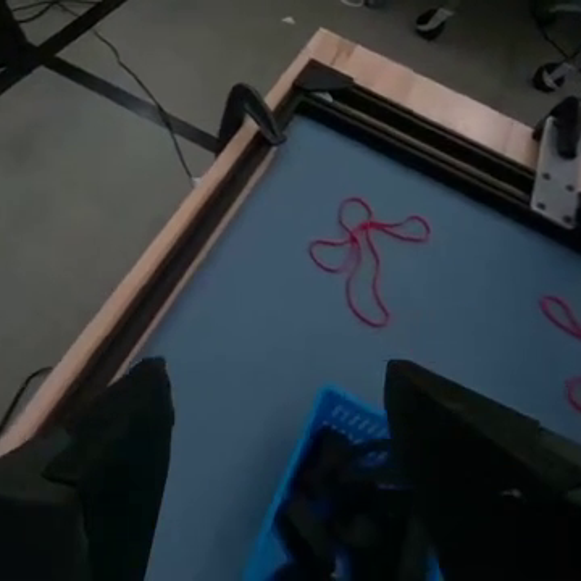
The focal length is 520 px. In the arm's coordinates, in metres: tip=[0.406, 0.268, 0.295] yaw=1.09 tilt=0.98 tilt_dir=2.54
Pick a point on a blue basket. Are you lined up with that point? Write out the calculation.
Blue basket: pixel (341, 412)
Going straight down, the gripper lands at: (174, 576)
Gap right in the image ≈ 0.109 m
Gap up in the image ≈ 0.102 m
Image right, in the arm's axes = (cos(yaw), sin(yaw)) = (cos(1.09), sin(1.09)) = (0.462, 0.887)
Image up, in the arm's axes = (-sin(yaw), cos(yaw)) = (-0.887, 0.462)
Move = gap right × image right + gap up × image up = 0.109 × (0.462, 0.887) + 0.102 × (-0.887, 0.462) = (-0.040, 0.144) m
New position = tip + move = (0.406, 0.268) + (-0.040, 0.144) = (0.366, 0.412) m
Distance to move = √((-0.040)² + 0.144²) = 0.149 m
Lined up (within 0.02 m)? 0.149 ≥ 0.02, so no
